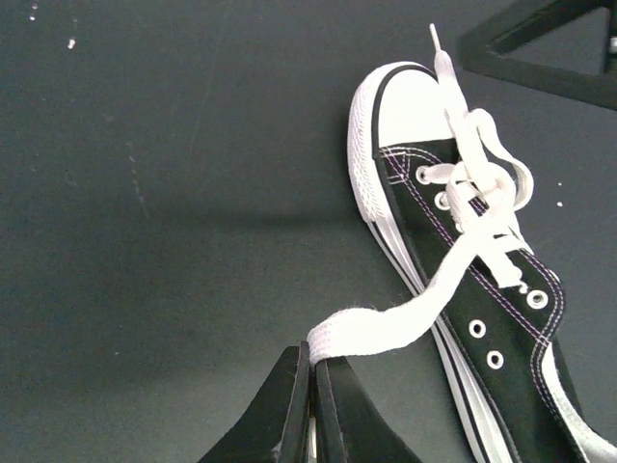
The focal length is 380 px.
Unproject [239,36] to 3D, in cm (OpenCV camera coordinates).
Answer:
(-4.1, -11.8, 22.3)

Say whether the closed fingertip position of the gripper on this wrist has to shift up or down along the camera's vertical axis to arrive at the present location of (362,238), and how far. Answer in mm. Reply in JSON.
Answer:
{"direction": "up", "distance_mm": 31}

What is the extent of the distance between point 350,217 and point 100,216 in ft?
0.42

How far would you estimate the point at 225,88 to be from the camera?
21.1 centimetres

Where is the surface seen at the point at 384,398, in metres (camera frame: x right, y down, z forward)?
(0.040, 0.086, 0.199)

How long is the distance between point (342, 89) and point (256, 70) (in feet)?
0.18

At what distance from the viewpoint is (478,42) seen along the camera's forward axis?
17.2 centimetres

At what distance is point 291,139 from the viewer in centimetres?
21.7

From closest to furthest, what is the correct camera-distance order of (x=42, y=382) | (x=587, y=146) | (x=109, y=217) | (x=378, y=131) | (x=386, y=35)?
1. (x=42, y=382)
2. (x=109, y=217)
3. (x=378, y=131)
4. (x=386, y=35)
5. (x=587, y=146)

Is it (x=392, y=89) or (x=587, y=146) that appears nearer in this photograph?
(x=392, y=89)

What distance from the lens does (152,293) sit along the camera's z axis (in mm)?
173

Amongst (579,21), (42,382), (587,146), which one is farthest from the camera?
(579,21)

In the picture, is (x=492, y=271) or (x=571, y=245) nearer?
(x=492, y=271)

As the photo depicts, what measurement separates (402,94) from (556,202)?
0.17 meters

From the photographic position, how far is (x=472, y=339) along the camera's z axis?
0.619 feet

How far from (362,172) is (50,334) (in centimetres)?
16.4

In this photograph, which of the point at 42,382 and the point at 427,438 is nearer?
the point at 42,382

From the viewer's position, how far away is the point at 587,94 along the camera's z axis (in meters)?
0.14

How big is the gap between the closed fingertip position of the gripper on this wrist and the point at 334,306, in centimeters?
10.7

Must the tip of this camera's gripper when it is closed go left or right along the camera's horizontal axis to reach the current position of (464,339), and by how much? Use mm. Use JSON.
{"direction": "right", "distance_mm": 78}

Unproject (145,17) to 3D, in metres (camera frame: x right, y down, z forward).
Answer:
(-0.090, -0.119, 0.205)

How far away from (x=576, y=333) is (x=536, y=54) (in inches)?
9.06

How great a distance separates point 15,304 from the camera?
0.15 m

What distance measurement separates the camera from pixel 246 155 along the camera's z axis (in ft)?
0.68

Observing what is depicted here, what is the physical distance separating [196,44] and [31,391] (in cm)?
18.6

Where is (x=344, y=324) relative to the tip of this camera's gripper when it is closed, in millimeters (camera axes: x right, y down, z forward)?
(9, -8, 9)

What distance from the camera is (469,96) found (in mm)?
278
